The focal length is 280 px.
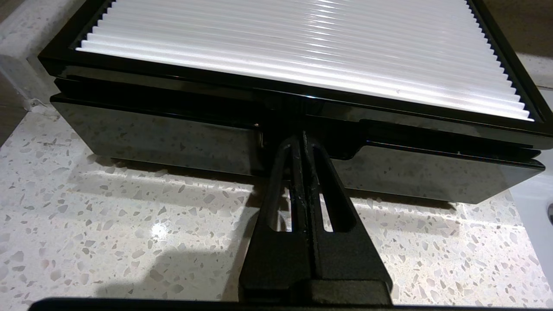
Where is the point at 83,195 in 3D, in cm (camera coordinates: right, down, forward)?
(-10.1, 1.9, 14.6)

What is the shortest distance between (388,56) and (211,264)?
0.13m

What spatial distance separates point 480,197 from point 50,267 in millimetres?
215

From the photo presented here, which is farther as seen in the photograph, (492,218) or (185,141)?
(492,218)

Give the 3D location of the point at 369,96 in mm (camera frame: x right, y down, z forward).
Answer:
(38, -25, 113)

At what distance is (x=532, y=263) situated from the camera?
0.16 metres

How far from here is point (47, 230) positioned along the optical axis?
0.442ft

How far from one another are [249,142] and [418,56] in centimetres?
9.3

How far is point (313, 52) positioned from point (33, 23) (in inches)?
6.07

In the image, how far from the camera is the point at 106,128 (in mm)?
125

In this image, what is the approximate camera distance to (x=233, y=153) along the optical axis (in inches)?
5.33

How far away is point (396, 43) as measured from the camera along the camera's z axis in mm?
139

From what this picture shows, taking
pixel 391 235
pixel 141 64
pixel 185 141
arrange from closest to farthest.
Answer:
pixel 141 64 → pixel 185 141 → pixel 391 235

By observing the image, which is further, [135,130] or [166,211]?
[166,211]

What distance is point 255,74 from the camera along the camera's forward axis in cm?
11.4

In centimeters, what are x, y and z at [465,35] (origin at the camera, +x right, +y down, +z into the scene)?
(10.4, -6.8, 15.3)

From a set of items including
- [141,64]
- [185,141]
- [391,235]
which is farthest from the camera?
[391,235]

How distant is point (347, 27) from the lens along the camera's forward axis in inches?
5.56

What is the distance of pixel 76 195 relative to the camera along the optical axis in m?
0.15

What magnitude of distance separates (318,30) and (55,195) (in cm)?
15.8

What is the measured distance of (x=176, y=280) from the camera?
0.13 metres

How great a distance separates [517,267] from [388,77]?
0.13m

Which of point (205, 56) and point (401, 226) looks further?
point (401, 226)
